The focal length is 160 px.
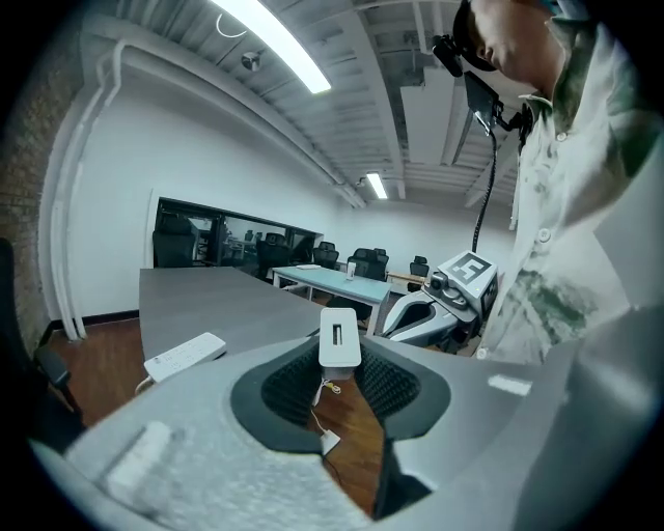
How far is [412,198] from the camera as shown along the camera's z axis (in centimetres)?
359.1

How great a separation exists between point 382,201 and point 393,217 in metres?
0.537

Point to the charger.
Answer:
(339,338)

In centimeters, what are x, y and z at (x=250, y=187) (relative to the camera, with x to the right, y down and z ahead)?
(-117.9, -106.5, 194.3)

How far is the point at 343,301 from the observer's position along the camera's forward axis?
1.636m

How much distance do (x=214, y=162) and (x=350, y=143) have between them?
204.2 centimetres

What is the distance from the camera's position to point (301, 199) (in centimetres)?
294.1

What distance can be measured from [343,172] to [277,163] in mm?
1625

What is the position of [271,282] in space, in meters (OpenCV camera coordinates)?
(-0.846, 0.277, 2.027)

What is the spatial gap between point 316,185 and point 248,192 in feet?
5.680

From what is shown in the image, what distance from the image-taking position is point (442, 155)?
169.1cm

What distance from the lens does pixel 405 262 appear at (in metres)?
3.680

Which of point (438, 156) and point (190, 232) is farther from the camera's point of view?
point (438, 156)

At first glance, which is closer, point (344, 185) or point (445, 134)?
point (445, 134)

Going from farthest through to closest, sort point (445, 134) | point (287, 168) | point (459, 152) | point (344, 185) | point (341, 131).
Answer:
1. point (344, 185)
2. point (287, 168)
3. point (341, 131)
4. point (459, 152)
5. point (445, 134)

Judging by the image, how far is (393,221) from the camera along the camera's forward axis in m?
3.812

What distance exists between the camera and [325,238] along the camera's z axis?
13.381 ft

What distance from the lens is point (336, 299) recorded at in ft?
5.516
